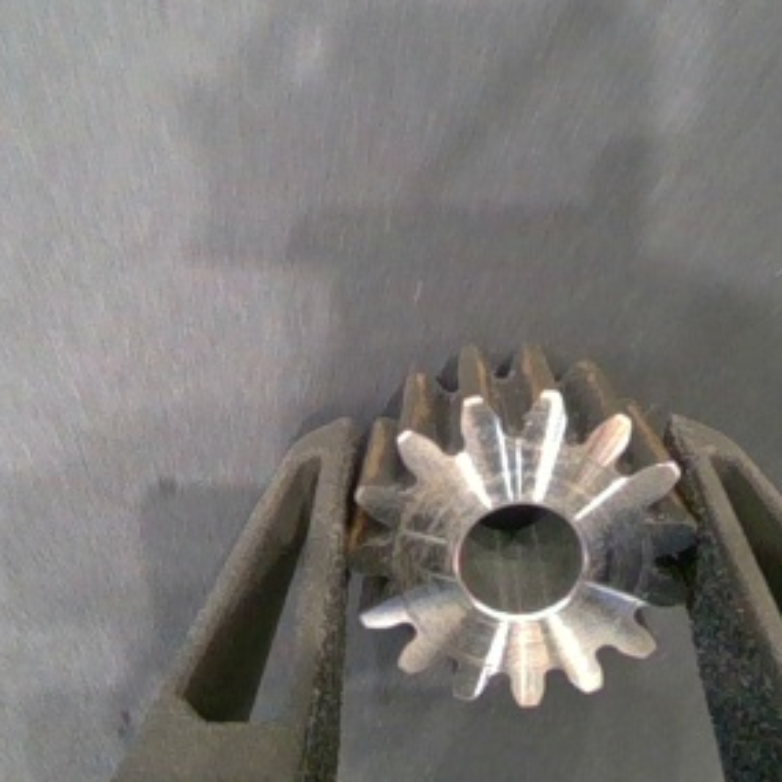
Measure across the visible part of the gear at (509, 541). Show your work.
Actual size ≈ 3.3 cm
Edge pixels: (490, 680), (528, 413)
Apparent size = sqrt((528 - 490)^2 + (680 - 413)^2) = 270 px
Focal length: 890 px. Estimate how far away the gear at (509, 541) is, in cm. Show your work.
Depth = focal length * actual size / apparent size = 890 * 3.3 / 270 = 10.9 cm
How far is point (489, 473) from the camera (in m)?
0.10
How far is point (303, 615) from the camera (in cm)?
8.7
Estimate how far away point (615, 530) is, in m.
0.10
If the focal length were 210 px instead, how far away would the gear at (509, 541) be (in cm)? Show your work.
Depth = focal length * actual size / apparent size = 210 * 3.3 / 270 = 2.6 cm
